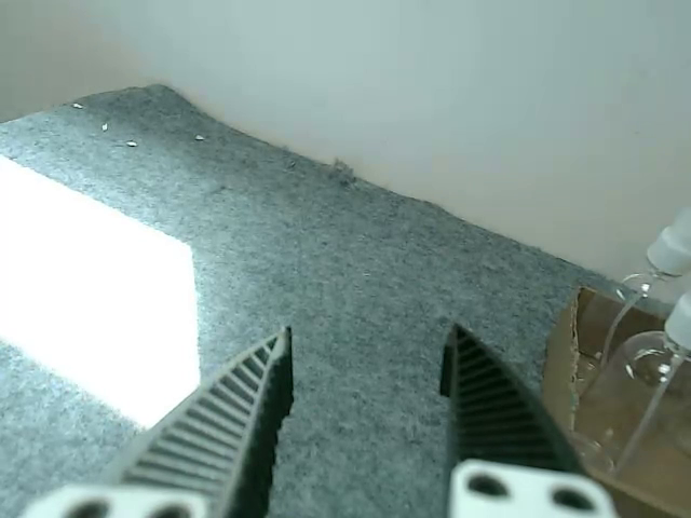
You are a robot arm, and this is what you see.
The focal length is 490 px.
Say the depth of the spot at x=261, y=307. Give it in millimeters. 344 millimeters
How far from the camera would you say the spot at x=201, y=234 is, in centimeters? 39.5 centimeters
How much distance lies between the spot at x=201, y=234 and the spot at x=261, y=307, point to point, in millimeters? 94 millimeters
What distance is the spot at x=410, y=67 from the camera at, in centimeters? 45.0 centimeters
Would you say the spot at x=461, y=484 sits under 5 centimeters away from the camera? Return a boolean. false
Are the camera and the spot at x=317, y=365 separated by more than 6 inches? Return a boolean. true
